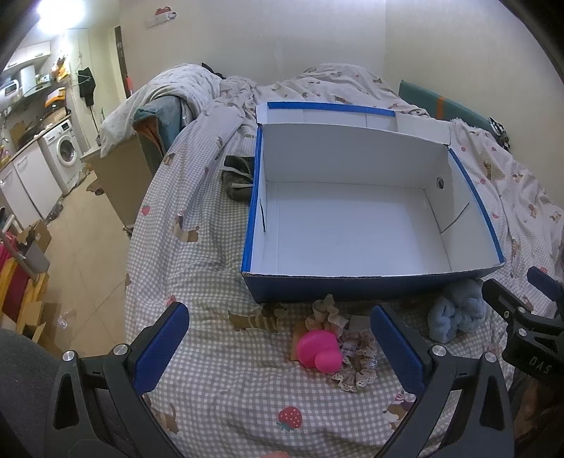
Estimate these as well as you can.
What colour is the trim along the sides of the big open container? Blue
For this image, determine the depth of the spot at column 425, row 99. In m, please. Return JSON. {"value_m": 0.970}
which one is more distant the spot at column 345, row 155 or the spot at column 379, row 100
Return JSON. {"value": "spot at column 379, row 100"}
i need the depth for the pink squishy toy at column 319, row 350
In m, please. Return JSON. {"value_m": 0.197}
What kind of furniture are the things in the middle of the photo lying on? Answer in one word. Bed
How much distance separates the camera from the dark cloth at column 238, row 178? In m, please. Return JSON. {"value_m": 0.431}
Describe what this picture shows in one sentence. A gripper's dark jaws reach towards a white bin with blue edges and a few small soft toys, including a bright pink one, on a bed with a checked cover.
